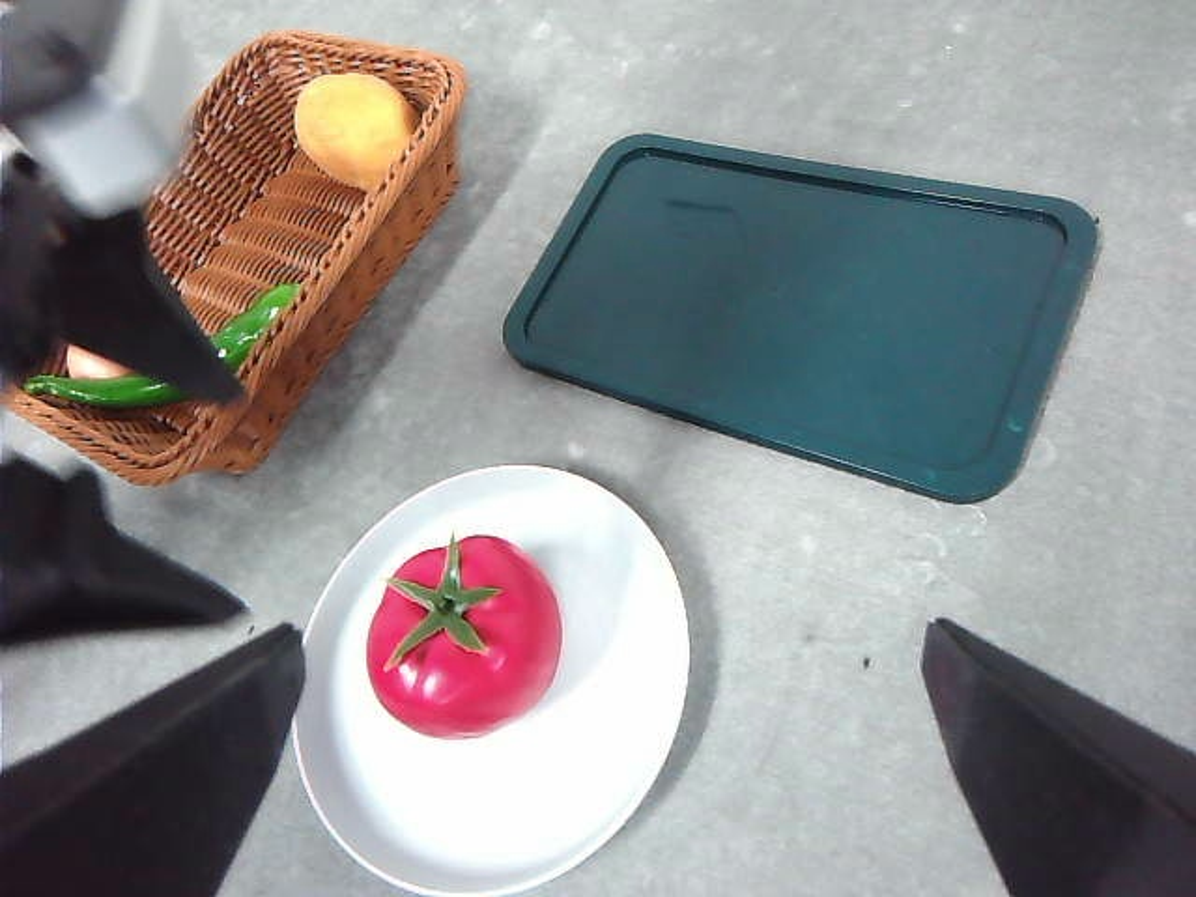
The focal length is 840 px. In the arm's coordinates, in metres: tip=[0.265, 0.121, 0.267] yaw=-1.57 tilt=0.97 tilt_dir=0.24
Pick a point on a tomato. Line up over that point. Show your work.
Tomato: pixel (462, 645)
Where the gripper would land: (818, 847)
Offset right in the image ~ -0.116 m
Offset up in the image ~ 0.064 m
Image right, in the arm's axes = (cos(yaw), sin(yaw)) = (cos(-1.57), sin(-1.57)) = (0.001, -1.000)
Image up, in the arm's axes = (-sin(yaw), cos(yaw)) = (1.000, 0.001)
Move = offset right * image right + offset up * image up = -0.116 * (0.001, -1.000) + 0.064 * (1.000, 0.001) = (0.064, 0.116) m
Target = tip + move = (0.265, 0.121) + (0.064, 0.116) = (0.329, 0.237) m
Length of the move = sqrt(0.064**2 + 0.116**2) = 0.132 m
Already lined up (within 0.02 m)? 0.132 >= 0.02, so no
